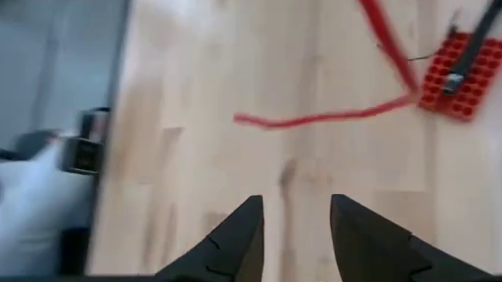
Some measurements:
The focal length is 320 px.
### Estimate how much forward motion is left before the fingertips come level with the red bit holder located at (457,105).
(1) 81 millimeters
(2) 150 millimeters
2

### Distance and direction, both horizontal and vertical, from the gripper's aim to the red bit holder located at (457,105)?
(1) 140 millimeters to the right / 5 millimeters up
(2) 140 millimeters to the left / 5 millimeters up
1

